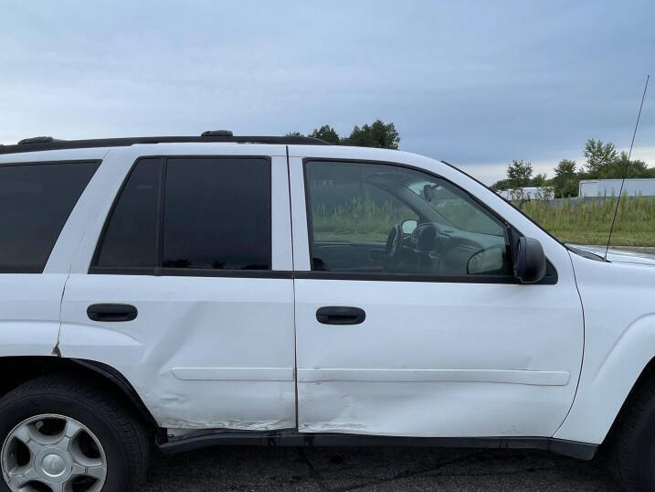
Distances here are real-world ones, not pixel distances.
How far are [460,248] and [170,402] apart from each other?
5.24 feet

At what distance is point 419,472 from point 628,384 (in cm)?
126

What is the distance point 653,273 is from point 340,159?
5.22 ft

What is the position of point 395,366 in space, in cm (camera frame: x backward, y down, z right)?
(-268, 56, 31)

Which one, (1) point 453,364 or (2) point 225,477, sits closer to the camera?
(1) point 453,364

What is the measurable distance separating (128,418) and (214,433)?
16.6 inches

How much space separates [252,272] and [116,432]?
39.0 inches

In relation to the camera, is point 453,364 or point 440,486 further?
point 440,486

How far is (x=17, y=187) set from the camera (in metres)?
2.86

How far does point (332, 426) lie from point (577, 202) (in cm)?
2427

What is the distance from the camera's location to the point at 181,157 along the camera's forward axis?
2.92 metres

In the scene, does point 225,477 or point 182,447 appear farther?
point 225,477

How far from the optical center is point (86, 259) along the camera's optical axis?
2699 mm

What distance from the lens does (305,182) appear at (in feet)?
9.40

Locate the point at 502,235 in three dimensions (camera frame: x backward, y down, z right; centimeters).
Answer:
(-286, -5, 84)

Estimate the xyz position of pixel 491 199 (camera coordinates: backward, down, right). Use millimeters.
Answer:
(-2891, -219, 795)

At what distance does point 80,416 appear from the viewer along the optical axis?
2.64 metres

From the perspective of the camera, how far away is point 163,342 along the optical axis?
8.64ft

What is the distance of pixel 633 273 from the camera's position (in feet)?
9.26

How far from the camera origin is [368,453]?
144 inches

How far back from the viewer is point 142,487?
3.18 m
